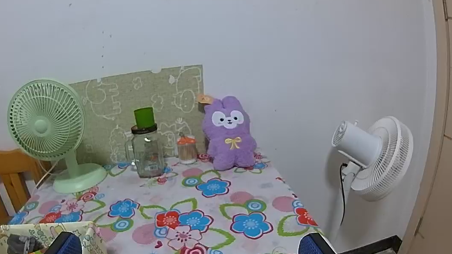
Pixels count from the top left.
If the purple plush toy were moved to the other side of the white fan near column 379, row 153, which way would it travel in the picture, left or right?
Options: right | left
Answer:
right
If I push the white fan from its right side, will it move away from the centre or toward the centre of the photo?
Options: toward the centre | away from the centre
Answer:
toward the centre
